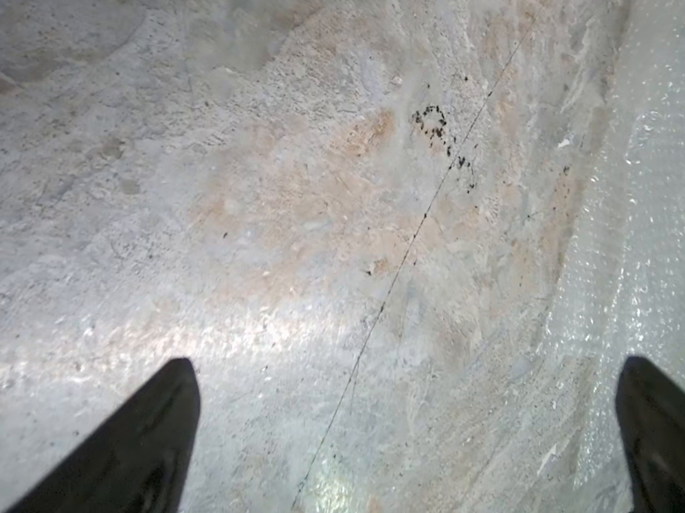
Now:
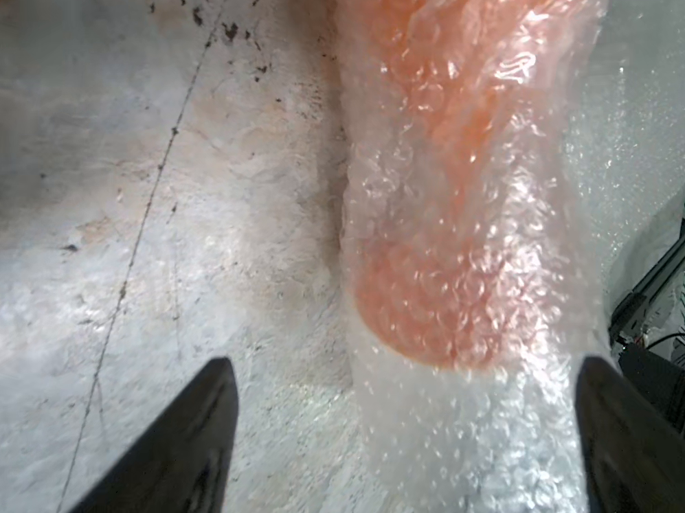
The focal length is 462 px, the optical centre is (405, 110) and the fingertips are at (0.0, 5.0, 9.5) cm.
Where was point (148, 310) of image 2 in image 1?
[389, 324]
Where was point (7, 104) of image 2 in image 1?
[366, 186]
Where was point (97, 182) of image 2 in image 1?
[388, 237]
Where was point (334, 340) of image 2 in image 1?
[474, 390]
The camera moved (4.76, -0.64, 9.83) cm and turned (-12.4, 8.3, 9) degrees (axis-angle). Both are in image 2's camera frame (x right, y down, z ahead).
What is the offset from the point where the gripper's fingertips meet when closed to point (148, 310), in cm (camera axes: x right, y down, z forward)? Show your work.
Match in image 1: (389, 324)
Lens distortion: small
Corrected for the turn = (389, 324) rotated by (12.4, -8.3, -9) degrees = (349, 219)
Disparity in x = 349 - 148 = 201 px
Pixels from centre = 349 - 405 = -56 px
Depth = (focal length * move right - pixels from centre * move ahead) / disparity = (462 * 4.76 - (-56) * 9.83) / 201 = (2199.12 - (-550.48)) / 201 = 2749.6 / 201 = 13.7 cm
Right of the camera ~ -7.6 cm
Down from the camera ~ 5.5 cm
Offset = (right, down, depth) - fingertips = (-7.6, 5.5, 13.7) - (0.0, 5.0, 9.5) = (-7.6, 0.5, 4.2) cm
Would closing now pinch that exact spot? no
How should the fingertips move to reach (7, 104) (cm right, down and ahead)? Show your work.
Match in image 1: (366, 186)
Lens distortion: small
Corrected for the turn = (366, 186) rotated by (12.4, -8.3, -9) degrees = (303, 97)
Disparity in x = 303 - 7 = 296 px
Pixels from centre = 303 - 405 = -102 px
Depth = (focal length * move right - pixels from centre * move ahead) / disparity = (462 * 4.76 - (-102) * 9.83) / 296 = (2199.12 - (-1002.66)) / 296 = 3201.78 / 296 = 10.8 cm
Right of the camera = (x - centre x) * depth / focal length = (7 - 405) * 10.8 / 462 = -9.3 cm
Down from the camera = (y - centre y) * depth / focal length = (104 - 110) * 10.8 / 462 = -0.1 cm
Offset = (right, down, depth) - fingertips = (-9.3, -0.1, 10.8) - (0.0, 5.0, 9.5) = (-9.3, -5.1, 1.3) cm
Would closing now pinch that exact spot? no
